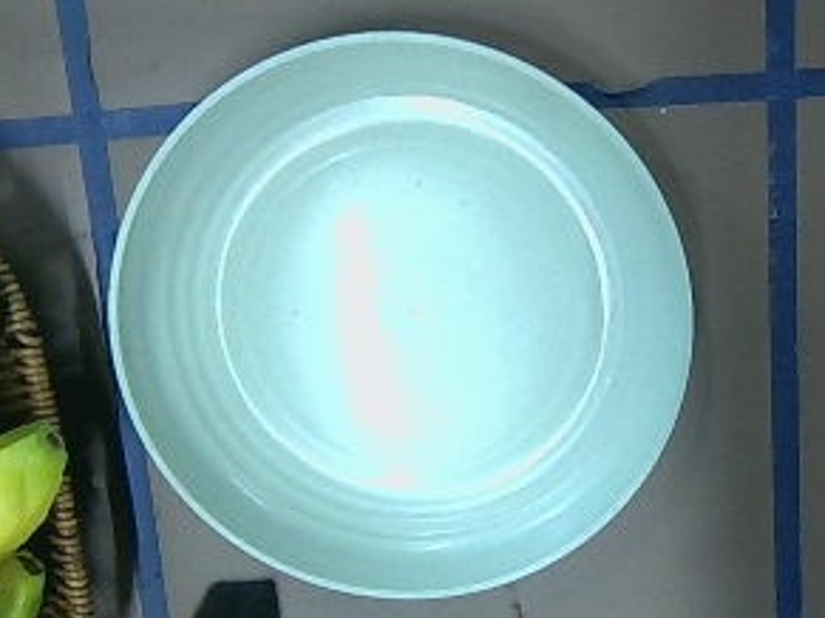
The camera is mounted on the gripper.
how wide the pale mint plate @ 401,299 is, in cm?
about 20.1 centimetres
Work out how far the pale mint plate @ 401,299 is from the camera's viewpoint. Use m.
about 0.472 metres
